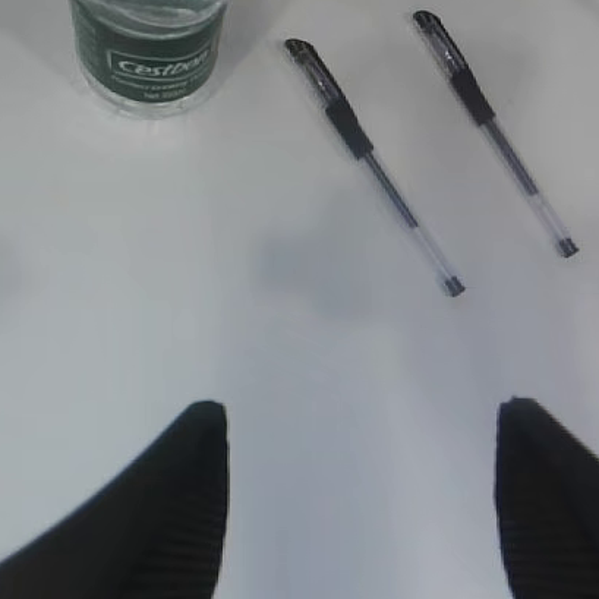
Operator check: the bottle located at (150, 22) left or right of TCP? Left.
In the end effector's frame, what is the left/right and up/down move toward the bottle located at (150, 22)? Left: 0.073 metres and up: 0.060 metres.
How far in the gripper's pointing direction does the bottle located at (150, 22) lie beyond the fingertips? 0.165 metres.
